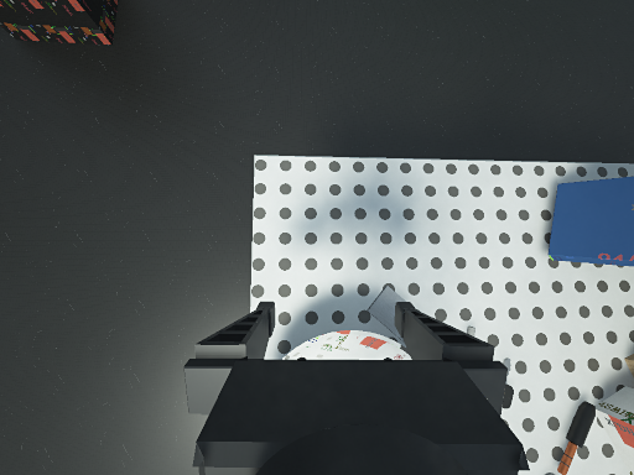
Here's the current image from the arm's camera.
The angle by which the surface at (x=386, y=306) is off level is 0°.
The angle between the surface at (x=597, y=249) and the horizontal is 56°.
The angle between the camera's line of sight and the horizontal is 80°.
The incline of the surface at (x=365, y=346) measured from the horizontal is 50°.
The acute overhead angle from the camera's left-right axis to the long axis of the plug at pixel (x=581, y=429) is 56°.
